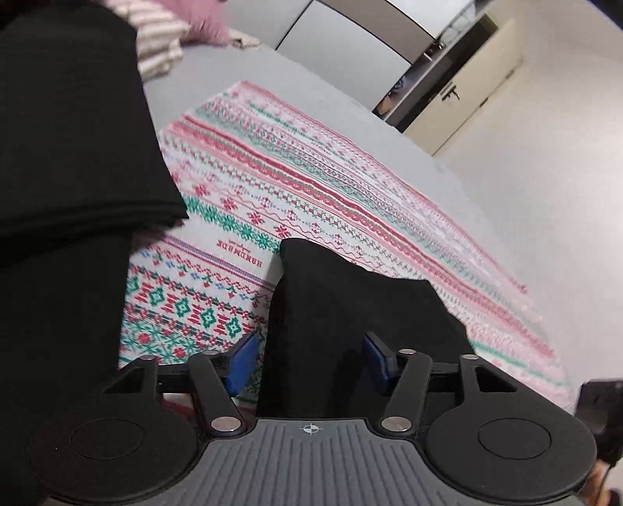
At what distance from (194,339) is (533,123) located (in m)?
2.770

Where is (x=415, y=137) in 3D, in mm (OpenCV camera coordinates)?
(901, -1139, 2266)

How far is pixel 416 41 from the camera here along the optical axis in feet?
4.955

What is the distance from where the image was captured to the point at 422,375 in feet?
0.274

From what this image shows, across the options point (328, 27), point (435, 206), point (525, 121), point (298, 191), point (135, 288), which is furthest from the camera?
point (525, 121)

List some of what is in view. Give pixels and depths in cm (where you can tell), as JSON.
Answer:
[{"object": "grey bed", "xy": [351, 113]}, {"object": "door", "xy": [463, 97], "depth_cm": 199.8}]

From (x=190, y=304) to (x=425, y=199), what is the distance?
2.201 ft

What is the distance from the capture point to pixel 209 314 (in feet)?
0.563

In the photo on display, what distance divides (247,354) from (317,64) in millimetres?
2136

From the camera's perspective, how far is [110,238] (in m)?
0.128

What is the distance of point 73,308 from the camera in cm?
9.5

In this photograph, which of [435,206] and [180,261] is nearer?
[180,261]

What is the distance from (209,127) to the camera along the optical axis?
30.7 cm

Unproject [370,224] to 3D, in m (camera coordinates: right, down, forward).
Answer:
(0.078, -0.057, 0.387)

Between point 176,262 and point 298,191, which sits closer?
point 176,262

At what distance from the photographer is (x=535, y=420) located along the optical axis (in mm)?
47

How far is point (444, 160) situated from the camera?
261.9cm

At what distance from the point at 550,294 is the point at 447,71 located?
182.7 centimetres
